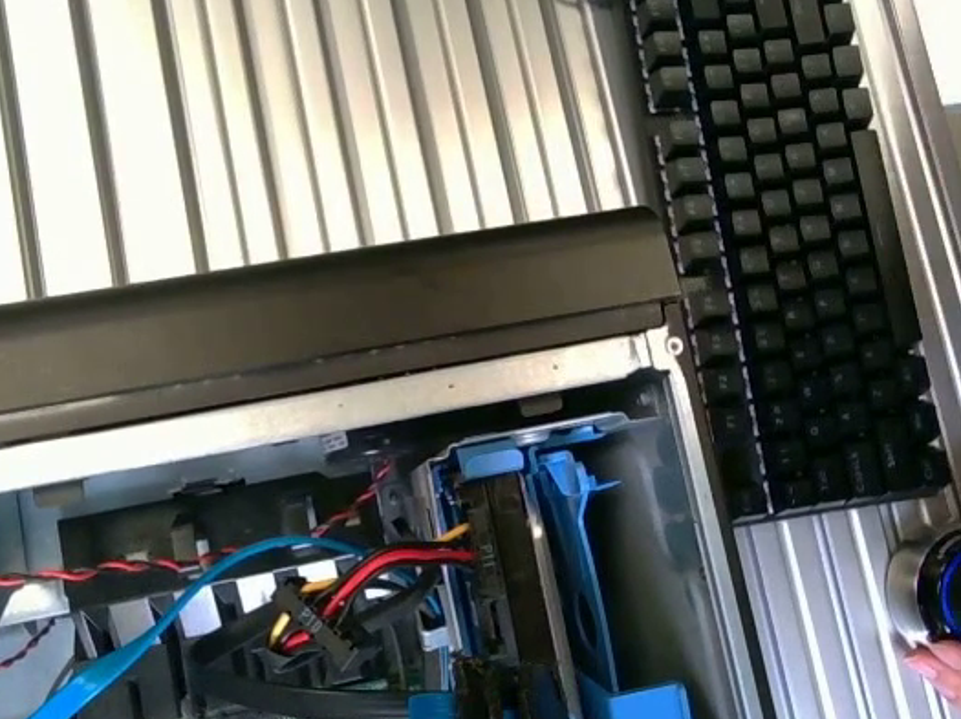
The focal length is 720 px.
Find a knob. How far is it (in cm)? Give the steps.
Position in the image: (943, 590)
Edges: (960, 524), (960, 641)
Span in pixels = 641 - 524 = 117 px
True span ≈ 6.0 cm
Depth = focal length × true span / span in pixels = 720 × 6.0 / 117 = 36.9 cm
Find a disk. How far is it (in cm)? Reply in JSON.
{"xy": [506, 551], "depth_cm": 19.9}
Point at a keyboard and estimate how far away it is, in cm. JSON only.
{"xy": [786, 225], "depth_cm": 35.4}
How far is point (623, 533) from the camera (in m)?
0.24
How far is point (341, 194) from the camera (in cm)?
36.6
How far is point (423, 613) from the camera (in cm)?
24.4
